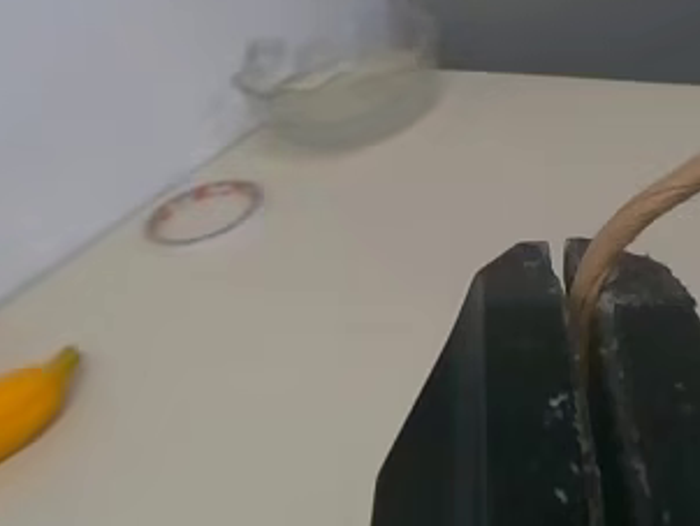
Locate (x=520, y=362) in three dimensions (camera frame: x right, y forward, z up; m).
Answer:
(0.013, 0.070, -0.008)

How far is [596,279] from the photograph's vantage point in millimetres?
79

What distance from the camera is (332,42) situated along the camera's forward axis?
0.823m

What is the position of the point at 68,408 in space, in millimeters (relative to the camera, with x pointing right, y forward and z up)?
(-147, 518, -76)

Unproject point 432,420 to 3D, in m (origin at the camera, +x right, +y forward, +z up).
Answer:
(0.006, 0.069, -0.012)

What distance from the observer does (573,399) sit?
6.6 cm

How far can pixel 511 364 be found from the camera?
2.76 inches

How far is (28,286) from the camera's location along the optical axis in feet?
2.160

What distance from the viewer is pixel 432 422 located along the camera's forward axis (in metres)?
0.069

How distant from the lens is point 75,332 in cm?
58.7

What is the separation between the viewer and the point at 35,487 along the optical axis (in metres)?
0.471

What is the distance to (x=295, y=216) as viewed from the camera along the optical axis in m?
0.639

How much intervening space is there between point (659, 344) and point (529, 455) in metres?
0.016
